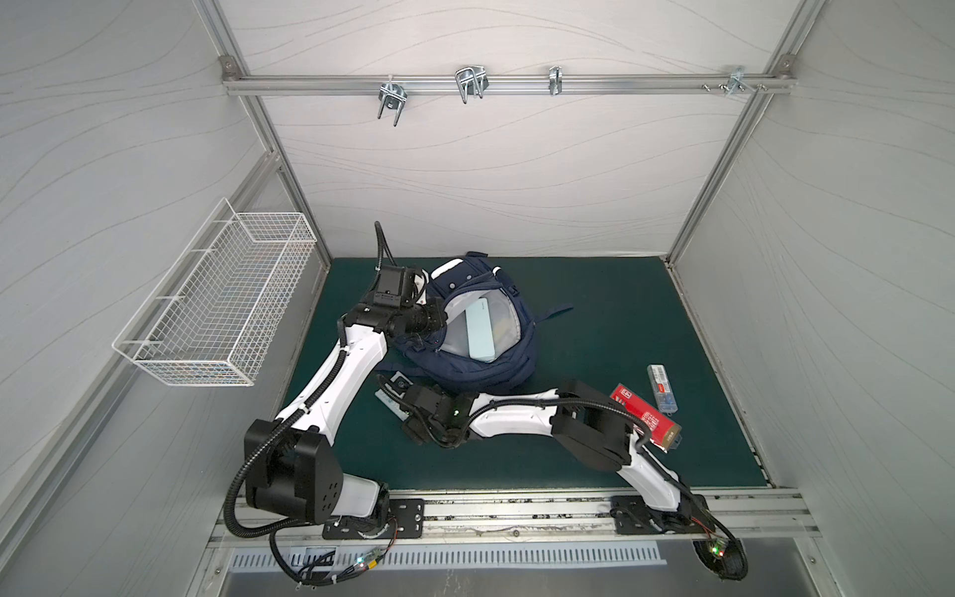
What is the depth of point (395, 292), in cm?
63.7
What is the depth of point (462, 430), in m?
0.621
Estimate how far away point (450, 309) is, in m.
0.850
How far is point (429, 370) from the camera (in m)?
0.922
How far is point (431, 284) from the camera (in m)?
1.096
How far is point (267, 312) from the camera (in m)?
0.649
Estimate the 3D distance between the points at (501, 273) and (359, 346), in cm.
64.4
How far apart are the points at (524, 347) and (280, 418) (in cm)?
59.5
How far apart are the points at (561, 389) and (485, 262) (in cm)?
64.8
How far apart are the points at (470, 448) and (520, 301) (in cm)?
46.5
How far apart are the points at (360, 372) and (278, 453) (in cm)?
13.7
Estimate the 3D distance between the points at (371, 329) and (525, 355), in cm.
47.1
